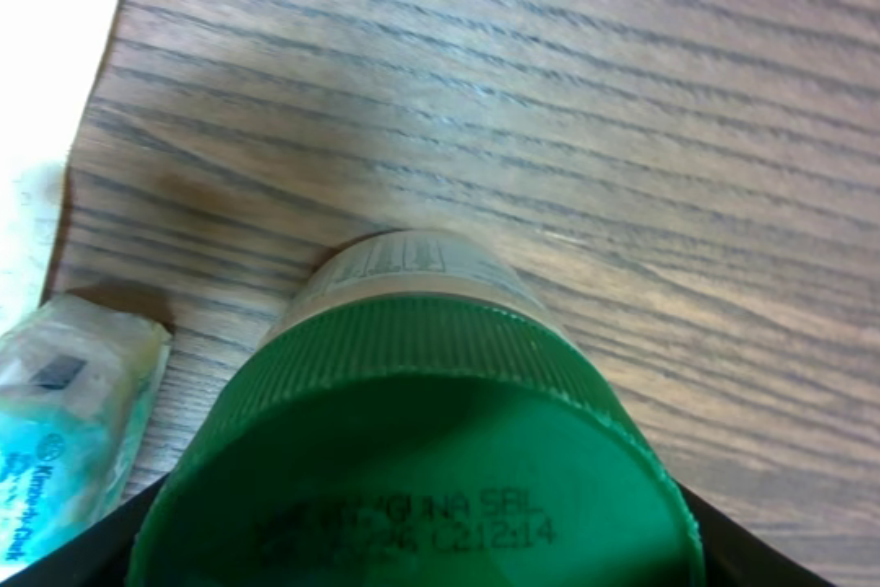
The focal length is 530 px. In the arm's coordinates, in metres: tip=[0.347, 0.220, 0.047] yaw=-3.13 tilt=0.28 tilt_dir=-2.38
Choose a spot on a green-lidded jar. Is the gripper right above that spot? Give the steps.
Green-lidded jar: at (501, 434)
Where the gripper would land: (393, 374)
Offset right in the picture ≈ 0.000 m
Offset up in the picture ≈ 0.029 m, after correcting for the viewing angle (in raw pixels, the point is below the landing spot)
Picture right, in the arm's axes = (cos(yaw), sin(yaw)) = (cos(-3.13), sin(-3.13)) = (-1.000, -0.012)
Picture up, in the arm's axes = (-sin(yaw), cos(yaw)) = (0.012, -1.000)
Move = offset right × picture right + offset up × picture up = 0.000 × (-1.000, -0.012) + 0.029 × (0.012, -1.000) = (0.000, -0.029) m
Goal = tip + move = (0.347, 0.220) + (0.000, -0.029) = (0.347, 0.191) m
Distance to move = √(0.000² + (-0.029)²) = 0.029 m
Lined up (within 0.02 m)? 0.029 ≥ 0.02, so no
